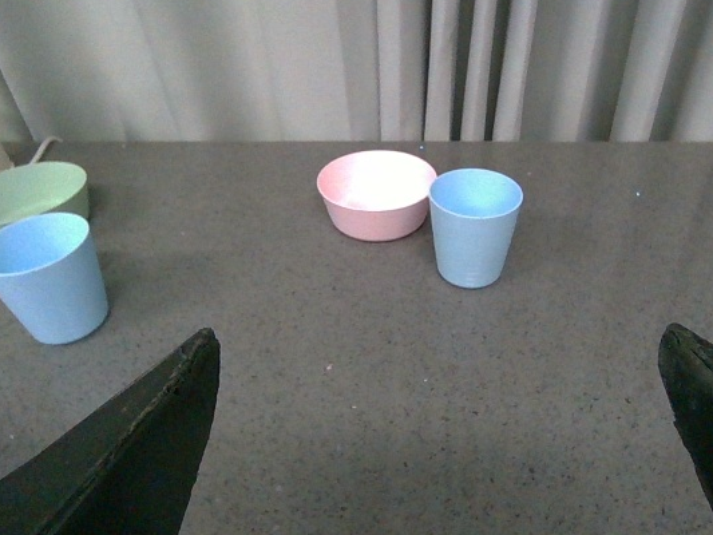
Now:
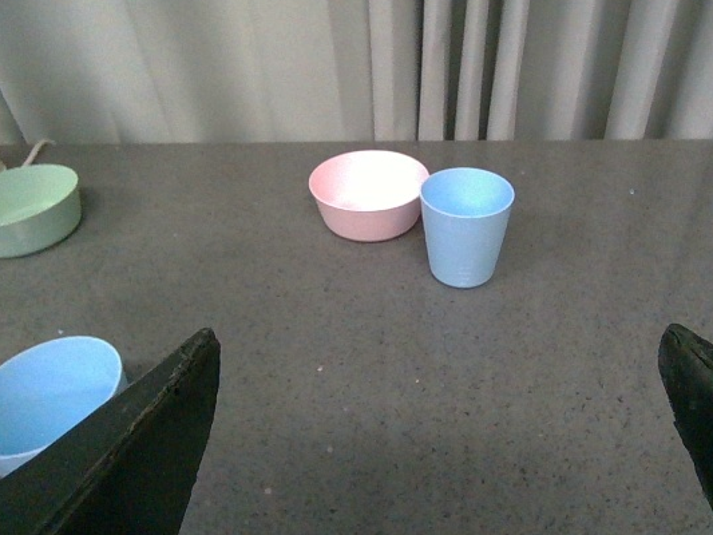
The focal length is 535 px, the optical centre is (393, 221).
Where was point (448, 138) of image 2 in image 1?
[454, 139]
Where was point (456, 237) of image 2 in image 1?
[465, 237]
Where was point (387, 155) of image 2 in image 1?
[394, 155]
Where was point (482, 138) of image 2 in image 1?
[488, 139]
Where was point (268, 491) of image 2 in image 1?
[278, 488]
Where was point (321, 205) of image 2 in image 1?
[329, 204]
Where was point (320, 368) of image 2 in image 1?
[329, 367]
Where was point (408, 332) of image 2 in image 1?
[416, 332]
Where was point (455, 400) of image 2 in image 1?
[464, 400]
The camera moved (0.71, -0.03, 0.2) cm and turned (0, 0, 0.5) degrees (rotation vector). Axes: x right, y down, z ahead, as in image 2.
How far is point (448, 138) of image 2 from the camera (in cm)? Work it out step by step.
Same point in image 1: (454, 139)
Lens distortion: small
Without the rotation = (454, 139) rotated by (0, 0, -0.5) degrees = (453, 138)
Shift in x = 453 - 448 = 5 px, too small to triangulate
Depth: about 72.4 cm
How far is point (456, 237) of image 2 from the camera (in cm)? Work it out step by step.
Same point in image 1: (465, 237)
Lens distortion: small
Without the rotation = (465, 237) rotated by (0, 0, -0.5) degrees = (465, 236)
Shift in x = 465 - 456 = 9 px, too small to triangulate
Depth: about 42.4 cm
